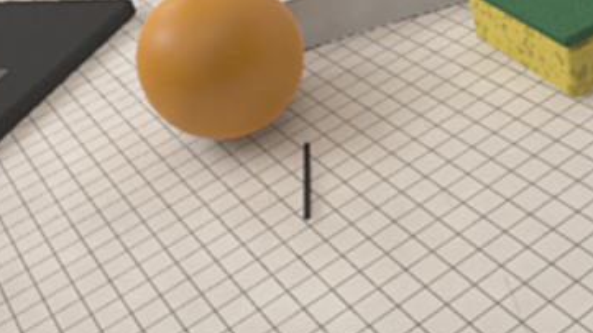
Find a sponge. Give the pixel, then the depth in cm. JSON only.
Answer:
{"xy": [567, 18], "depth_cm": 41.7}

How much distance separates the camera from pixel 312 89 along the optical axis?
49.8 cm

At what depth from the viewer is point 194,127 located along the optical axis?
1.485ft

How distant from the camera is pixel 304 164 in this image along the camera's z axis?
1.443 feet

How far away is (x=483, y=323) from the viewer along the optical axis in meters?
0.338

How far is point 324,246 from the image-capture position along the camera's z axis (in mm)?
396

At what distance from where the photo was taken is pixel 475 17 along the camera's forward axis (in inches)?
18.84

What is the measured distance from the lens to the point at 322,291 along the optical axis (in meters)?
0.376

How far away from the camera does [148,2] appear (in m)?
0.649
